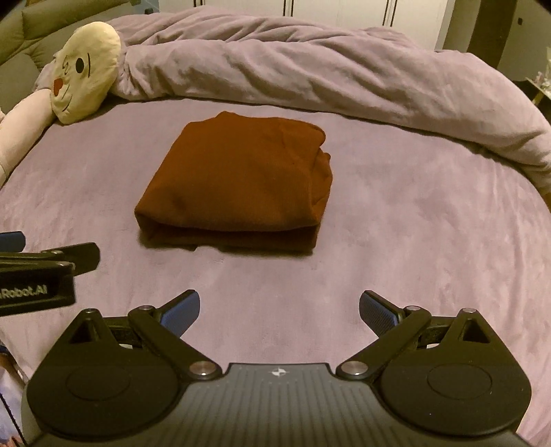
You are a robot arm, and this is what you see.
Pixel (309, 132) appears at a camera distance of 0.34 meters.
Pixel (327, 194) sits 0.29 meters from the camera.
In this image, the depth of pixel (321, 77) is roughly 0.44 meters.
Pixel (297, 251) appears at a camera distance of 0.29 meters.
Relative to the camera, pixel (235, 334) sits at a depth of 0.23 meters.
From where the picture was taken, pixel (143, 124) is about 0.46 meters away.
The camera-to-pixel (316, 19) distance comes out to 1.50 meters.
